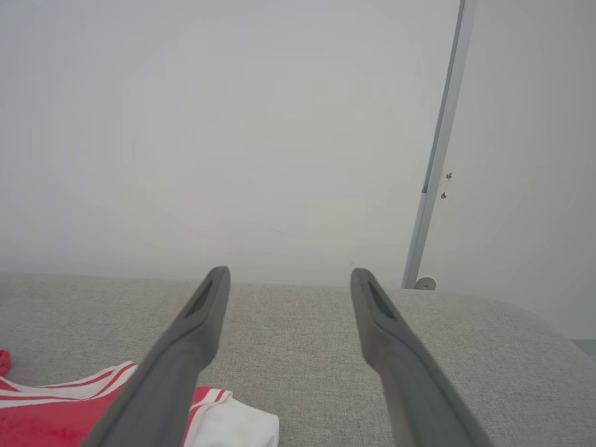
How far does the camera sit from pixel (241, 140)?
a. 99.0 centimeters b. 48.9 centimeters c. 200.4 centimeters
b.

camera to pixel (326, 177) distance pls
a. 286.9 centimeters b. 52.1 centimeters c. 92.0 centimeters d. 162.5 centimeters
b.

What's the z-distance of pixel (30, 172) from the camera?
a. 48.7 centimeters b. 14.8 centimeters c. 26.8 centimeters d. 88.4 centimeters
a.

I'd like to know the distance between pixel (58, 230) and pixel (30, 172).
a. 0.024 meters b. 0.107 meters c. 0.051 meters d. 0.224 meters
b.

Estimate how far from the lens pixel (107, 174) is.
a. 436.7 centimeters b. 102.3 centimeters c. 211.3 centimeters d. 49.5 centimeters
d.

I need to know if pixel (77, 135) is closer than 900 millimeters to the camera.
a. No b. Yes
b.

